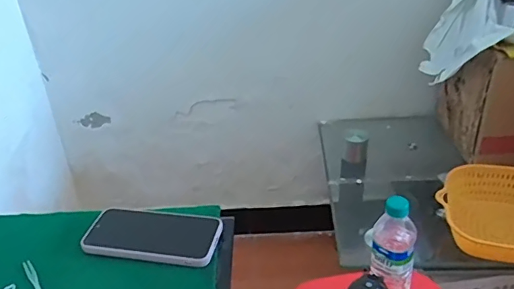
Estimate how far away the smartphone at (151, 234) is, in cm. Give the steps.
Edges: (88, 229), (217, 244)
Real size across the line of sight ≈ 15.5 cm
Apparent size = sqrt((217 - 88)^2 + (244 - 229)^2) = 130 px
Focal length ≈ 480 px
Distance = focal length * real size / apparent size = 480 * 15.5 / 130 = 57.2 cm
